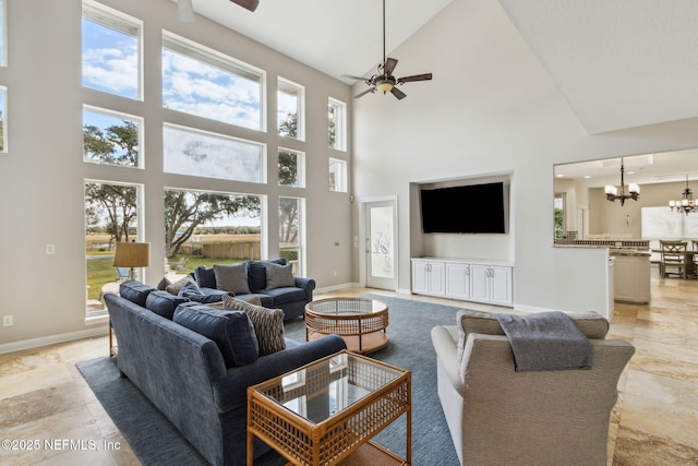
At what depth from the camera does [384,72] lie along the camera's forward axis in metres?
4.09

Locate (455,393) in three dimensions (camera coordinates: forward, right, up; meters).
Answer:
(1.84, 0.60, -0.90)

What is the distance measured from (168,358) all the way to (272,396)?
832mm

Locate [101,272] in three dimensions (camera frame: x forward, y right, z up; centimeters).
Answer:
(446, -336, -53)

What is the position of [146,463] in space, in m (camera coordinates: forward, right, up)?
(1.92, -1.18, -1.35)

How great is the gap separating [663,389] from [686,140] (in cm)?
327

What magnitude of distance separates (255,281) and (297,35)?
447 centimetres

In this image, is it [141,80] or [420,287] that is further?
[420,287]

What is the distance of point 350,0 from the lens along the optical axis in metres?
5.41

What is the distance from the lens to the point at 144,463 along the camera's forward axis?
1.92 metres

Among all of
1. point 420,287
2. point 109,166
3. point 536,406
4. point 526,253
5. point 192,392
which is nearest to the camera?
point 536,406

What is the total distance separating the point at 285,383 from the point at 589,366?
1550 millimetres

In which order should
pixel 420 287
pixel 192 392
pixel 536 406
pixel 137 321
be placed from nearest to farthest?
pixel 536 406 < pixel 192 392 < pixel 137 321 < pixel 420 287

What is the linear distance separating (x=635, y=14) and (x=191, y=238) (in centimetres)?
564

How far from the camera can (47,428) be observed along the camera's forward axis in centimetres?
227

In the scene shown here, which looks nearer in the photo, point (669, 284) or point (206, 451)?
point (206, 451)

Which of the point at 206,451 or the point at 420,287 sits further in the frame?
the point at 420,287

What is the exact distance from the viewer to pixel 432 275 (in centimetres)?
643

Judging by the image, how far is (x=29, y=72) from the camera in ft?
12.6

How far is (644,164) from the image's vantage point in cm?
611

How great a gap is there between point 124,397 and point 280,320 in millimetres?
1634

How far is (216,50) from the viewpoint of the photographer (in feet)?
18.1

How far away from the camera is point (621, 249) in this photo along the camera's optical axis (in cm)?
604
